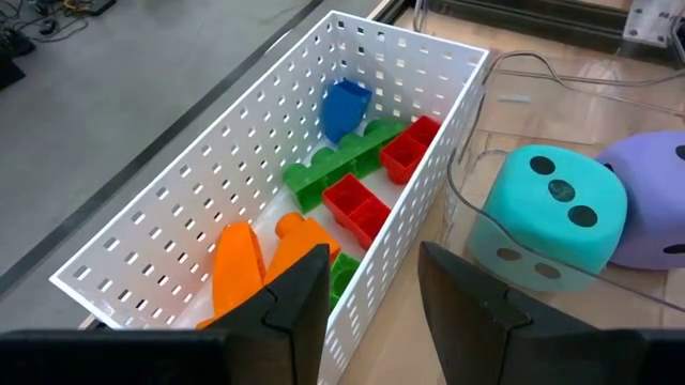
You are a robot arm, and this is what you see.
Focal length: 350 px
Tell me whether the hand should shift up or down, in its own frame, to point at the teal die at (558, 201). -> To aim directly at the teal die at (558, 201), the end effector must shift, in its own frame, down.
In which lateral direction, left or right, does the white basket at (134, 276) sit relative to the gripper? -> From what I can see, left.
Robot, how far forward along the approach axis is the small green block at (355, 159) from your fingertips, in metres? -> Something like 0.221 m.
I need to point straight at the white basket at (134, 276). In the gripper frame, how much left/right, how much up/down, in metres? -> The in-plane displacement from the gripper axis to the white basket at (134, 276) amounts to 0.147 m to the left and 0.070 m down.
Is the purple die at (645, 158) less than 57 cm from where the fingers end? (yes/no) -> Yes
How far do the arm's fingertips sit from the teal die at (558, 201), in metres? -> Roughly 0.175 m.
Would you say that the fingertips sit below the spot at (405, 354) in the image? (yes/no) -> No.
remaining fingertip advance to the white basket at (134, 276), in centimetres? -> About 9.4 cm.
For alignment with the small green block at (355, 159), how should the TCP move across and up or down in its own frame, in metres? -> Move the gripper 0.001 m to the left and 0.024 m down.
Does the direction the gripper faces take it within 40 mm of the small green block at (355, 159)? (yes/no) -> Yes
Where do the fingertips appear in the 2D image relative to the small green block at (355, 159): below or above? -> In the 2D image, the fingertips are below the small green block at (355, 159).
